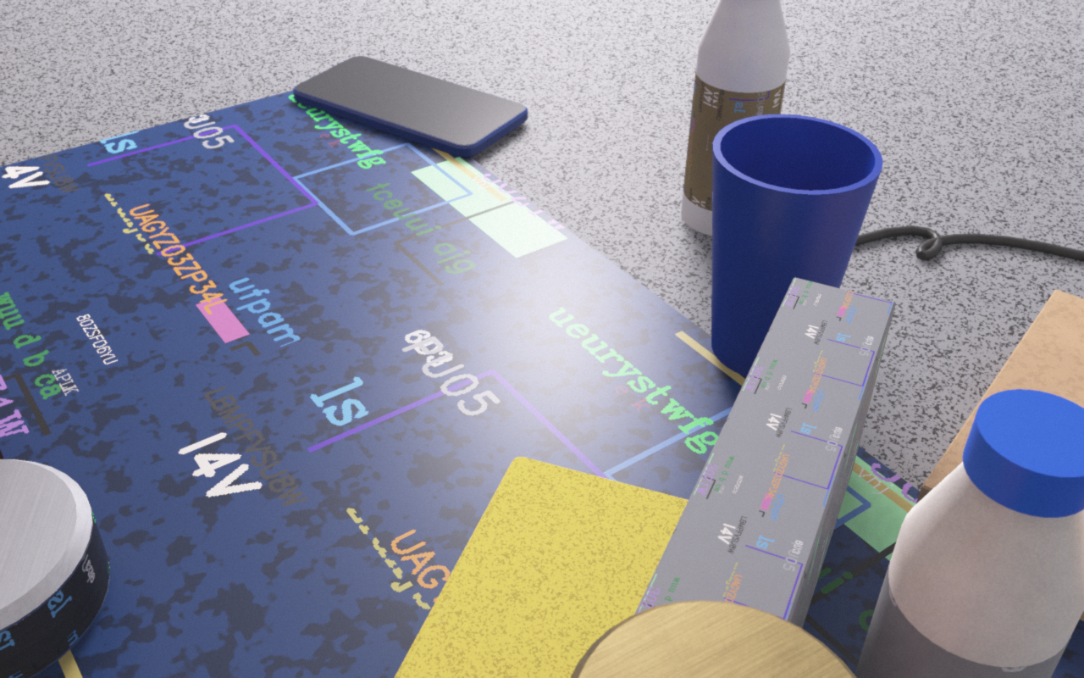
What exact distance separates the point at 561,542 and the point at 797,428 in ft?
0.295

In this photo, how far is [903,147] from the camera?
0.671m

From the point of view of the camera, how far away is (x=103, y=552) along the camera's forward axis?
38.6 centimetres

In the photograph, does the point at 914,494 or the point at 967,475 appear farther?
the point at 914,494

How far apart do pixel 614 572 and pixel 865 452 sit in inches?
5.77

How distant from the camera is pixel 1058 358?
45.9cm

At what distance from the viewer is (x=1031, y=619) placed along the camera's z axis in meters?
0.260

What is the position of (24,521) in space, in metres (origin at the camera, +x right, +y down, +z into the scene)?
(-0.175, 0.062, 0.369)

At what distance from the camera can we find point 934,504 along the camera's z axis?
0.273 m

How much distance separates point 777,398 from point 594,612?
8.9cm

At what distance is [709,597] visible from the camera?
11.13 inches

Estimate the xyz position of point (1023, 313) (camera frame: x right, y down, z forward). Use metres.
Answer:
(0.236, -0.013, 0.536)

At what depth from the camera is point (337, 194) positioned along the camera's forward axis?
0.611 m

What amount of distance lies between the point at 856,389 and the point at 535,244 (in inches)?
10.06

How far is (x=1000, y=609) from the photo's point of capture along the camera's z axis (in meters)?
0.260

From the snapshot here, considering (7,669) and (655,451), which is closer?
(7,669)

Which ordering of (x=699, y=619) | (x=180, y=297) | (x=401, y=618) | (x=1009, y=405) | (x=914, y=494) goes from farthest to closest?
(x=180, y=297)
(x=914, y=494)
(x=401, y=618)
(x=1009, y=405)
(x=699, y=619)
